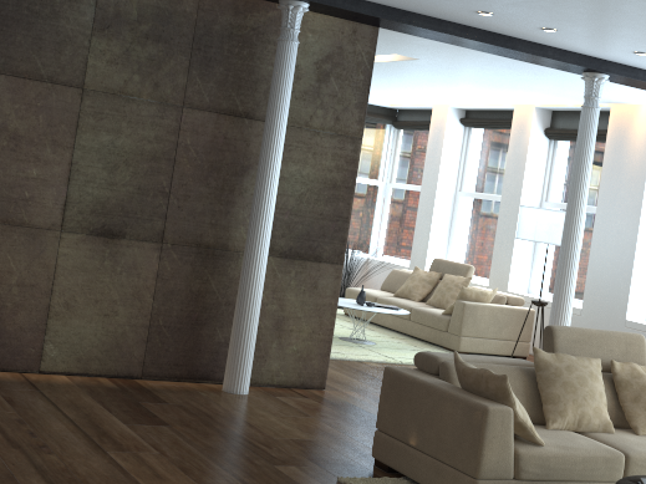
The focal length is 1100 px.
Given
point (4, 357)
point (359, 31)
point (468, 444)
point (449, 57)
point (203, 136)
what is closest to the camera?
point (468, 444)

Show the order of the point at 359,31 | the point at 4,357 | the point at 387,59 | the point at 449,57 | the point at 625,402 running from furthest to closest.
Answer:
the point at 387,59, the point at 449,57, the point at 359,31, the point at 4,357, the point at 625,402

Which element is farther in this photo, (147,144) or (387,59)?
(387,59)

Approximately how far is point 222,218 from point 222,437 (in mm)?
2045

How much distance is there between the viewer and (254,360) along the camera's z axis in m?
8.47

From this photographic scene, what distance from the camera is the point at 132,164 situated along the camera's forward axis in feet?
25.7

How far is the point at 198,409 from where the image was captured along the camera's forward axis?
7338 millimetres

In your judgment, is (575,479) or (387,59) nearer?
(575,479)

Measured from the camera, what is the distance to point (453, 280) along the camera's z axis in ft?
43.5

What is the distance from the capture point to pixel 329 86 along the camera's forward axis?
852cm

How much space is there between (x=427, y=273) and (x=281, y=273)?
5.62 metres

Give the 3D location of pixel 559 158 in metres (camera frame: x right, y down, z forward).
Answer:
(2.95, -1.05, 13.84)

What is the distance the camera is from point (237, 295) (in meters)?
8.34

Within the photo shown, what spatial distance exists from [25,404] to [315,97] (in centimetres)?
325

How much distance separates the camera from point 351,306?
38.1 ft

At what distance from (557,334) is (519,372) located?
41 cm

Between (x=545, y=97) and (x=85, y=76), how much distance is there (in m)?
6.56

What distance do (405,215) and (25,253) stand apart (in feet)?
31.9

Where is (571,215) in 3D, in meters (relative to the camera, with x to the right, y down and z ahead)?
(2.12, -0.23, 9.47)

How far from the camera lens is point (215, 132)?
8.11 meters

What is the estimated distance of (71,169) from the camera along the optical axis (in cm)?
763

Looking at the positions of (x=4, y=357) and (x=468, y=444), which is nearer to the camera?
(x=468, y=444)

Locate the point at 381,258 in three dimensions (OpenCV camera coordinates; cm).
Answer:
(90, 24, 1710)
